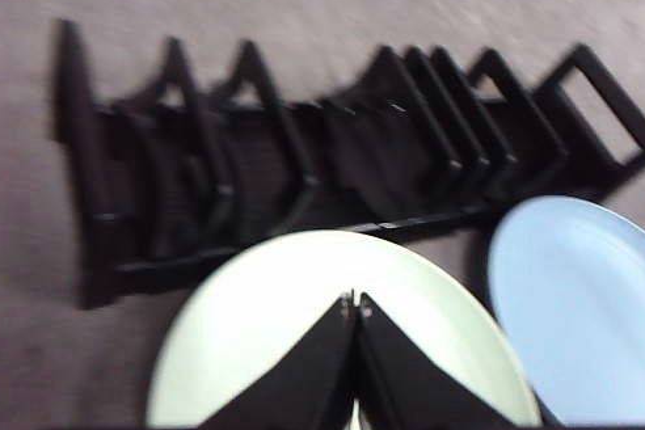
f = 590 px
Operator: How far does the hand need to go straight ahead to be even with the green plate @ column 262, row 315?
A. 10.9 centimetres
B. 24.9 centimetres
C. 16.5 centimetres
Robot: C.
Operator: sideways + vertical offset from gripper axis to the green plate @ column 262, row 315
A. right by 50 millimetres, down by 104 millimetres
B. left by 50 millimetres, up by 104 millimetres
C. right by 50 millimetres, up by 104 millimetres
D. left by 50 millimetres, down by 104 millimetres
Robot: D.
